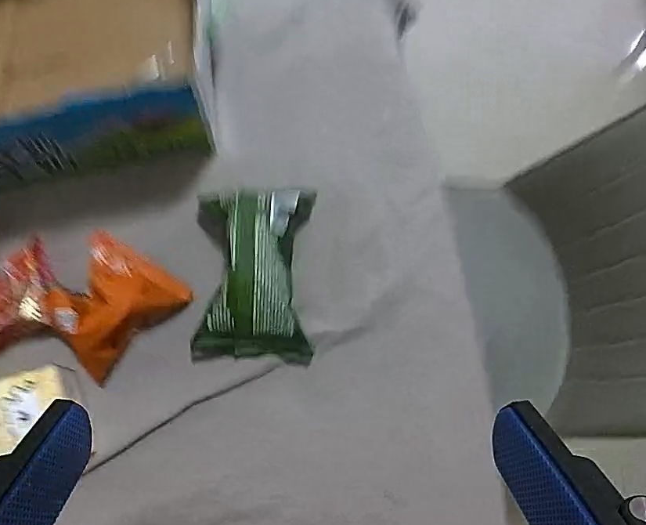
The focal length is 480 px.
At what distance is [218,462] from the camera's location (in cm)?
30.8

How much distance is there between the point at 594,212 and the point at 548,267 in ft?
0.415

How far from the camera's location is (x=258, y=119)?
1.215 feet

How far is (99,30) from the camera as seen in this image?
0.374m

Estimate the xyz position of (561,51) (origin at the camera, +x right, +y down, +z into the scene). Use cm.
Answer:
(77.9, -67.8, 132.0)

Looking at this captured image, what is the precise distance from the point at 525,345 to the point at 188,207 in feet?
1.643

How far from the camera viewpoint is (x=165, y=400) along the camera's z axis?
1.028 feet

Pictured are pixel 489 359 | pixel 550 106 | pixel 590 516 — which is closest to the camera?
pixel 590 516

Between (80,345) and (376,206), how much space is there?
23.6 cm

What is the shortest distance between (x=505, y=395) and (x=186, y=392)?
0.456 m

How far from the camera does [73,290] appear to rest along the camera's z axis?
0.327m

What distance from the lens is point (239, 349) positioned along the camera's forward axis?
1.050 feet

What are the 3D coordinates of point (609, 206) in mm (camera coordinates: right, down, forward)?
(368, -72, 537)

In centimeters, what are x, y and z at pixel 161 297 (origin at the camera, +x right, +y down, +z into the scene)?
(-11.0, 2.4, 31.6)

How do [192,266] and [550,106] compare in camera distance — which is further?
[550,106]

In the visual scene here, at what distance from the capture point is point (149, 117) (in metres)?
0.299

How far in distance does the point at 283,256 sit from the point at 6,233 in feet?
0.758

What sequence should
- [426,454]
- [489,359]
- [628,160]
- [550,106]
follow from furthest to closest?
[550,106], [489,359], [628,160], [426,454]

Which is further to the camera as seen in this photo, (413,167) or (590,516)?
(413,167)

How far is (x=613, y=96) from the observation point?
4.278ft

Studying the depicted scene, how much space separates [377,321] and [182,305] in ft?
0.453

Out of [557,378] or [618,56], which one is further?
[618,56]

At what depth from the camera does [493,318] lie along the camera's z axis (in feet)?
2.072
